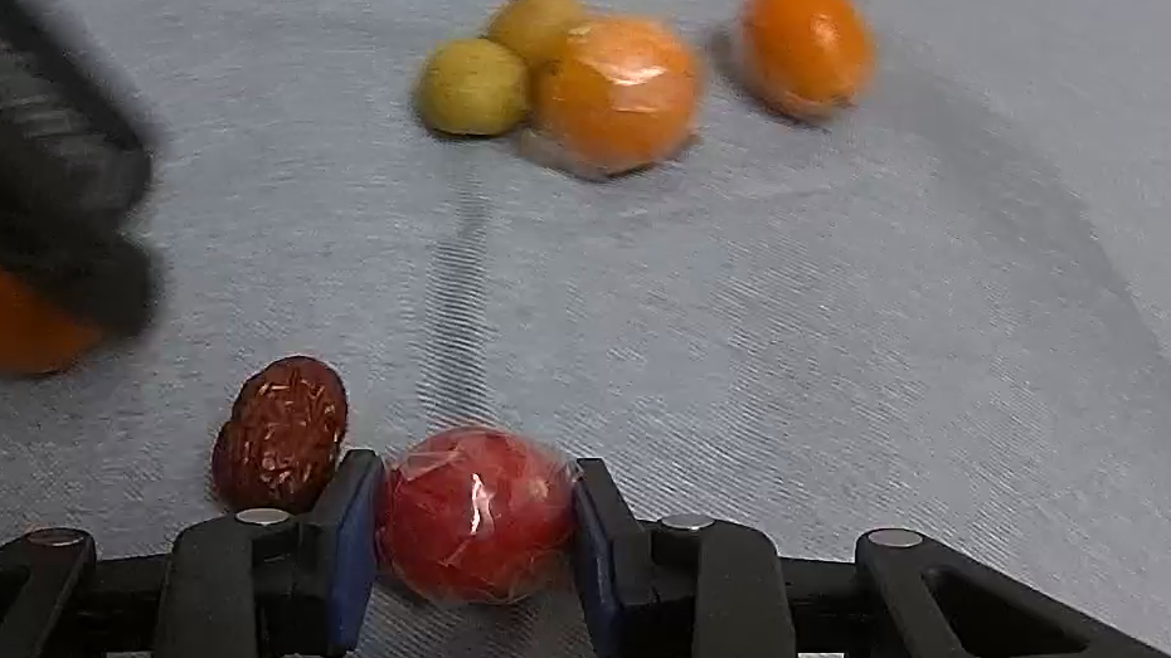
For someone facing the lens head-on, which arm, left or right, could reach the wrinkled dark red date without crossing their body? right
Which is horizontally closer to the image's right edge, the wrinkled dark red date or the large orange at (14, 331)? the wrinkled dark red date
Which is horizontally closer to the image's right edge, the large orange at (14, 331) or the yellow fruit at (469, 87)? the yellow fruit
